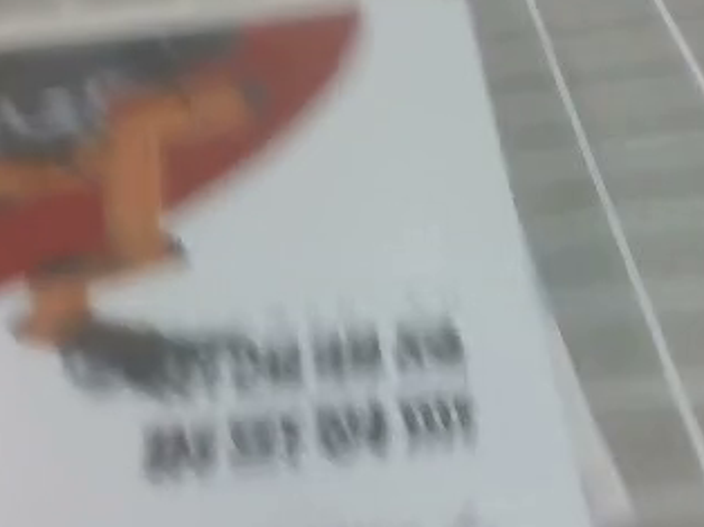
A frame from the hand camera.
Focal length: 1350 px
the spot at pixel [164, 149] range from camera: 43 centimetres
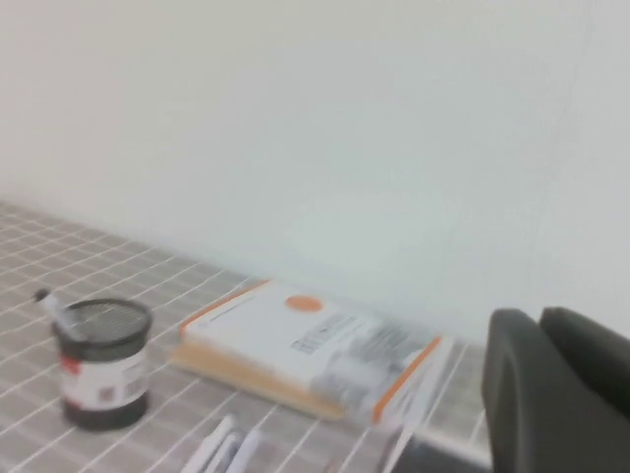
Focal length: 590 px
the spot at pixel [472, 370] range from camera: 76 centimetres
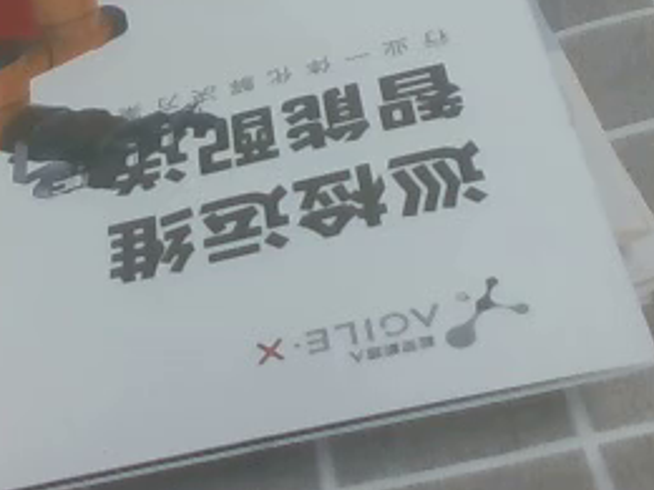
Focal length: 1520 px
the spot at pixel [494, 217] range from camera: 30 centimetres
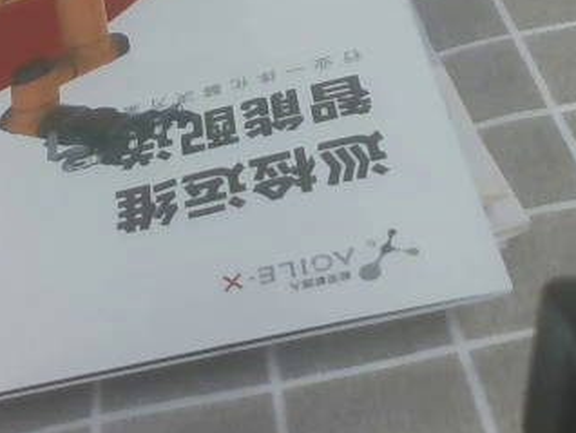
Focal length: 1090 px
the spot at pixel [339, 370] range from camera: 28 centimetres
